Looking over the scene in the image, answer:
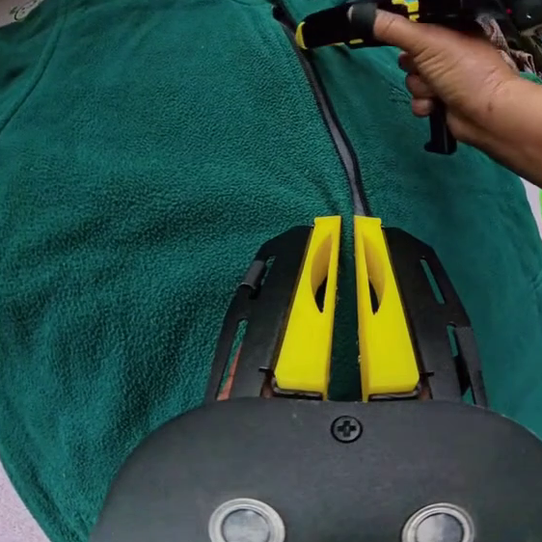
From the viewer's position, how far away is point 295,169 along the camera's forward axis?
176 millimetres

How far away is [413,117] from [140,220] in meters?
0.261

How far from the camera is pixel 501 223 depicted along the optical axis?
219 mm

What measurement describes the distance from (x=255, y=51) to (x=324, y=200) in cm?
14.2

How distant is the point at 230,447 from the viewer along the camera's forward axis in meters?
0.053

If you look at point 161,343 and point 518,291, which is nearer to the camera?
point 161,343

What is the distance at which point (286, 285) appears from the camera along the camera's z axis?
93 millimetres

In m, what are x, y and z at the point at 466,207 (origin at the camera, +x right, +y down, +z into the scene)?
(0.187, -0.057, 0.212)

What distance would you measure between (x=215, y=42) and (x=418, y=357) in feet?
0.830

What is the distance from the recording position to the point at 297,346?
0.250 ft

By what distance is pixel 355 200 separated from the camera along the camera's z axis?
0.183m

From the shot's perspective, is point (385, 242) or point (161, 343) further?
point (161, 343)

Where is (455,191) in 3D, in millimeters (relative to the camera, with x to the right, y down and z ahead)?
(177, -74, 213)

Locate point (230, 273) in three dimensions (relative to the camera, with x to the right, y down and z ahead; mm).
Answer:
(-23, 1, 154)

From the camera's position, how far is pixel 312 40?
0.545ft

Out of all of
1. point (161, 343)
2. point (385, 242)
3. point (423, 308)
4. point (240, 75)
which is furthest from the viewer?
point (240, 75)

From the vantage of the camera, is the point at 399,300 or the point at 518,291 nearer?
the point at 399,300

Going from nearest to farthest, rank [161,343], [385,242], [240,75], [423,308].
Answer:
1. [423,308]
2. [385,242]
3. [161,343]
4. [240,75]

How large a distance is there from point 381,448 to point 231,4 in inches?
12.85

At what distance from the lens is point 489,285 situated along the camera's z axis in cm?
19.9

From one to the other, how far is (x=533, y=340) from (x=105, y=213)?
393 millimetres

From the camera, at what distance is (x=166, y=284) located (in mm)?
142

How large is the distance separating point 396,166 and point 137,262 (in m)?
0.206
